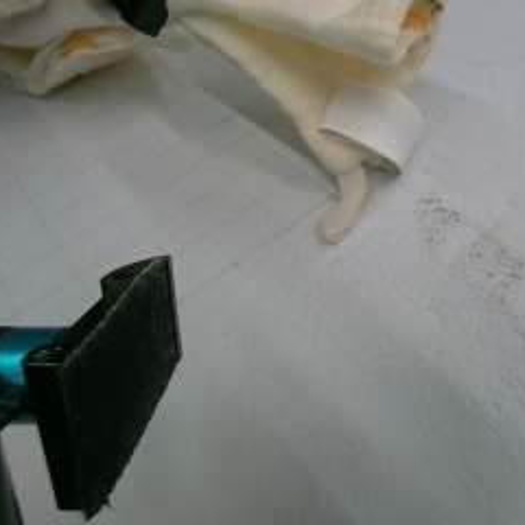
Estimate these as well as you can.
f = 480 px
The real width of the white label is roughly 38 mm.
From the viewpoint of this photo, the white label is 184 mm away.
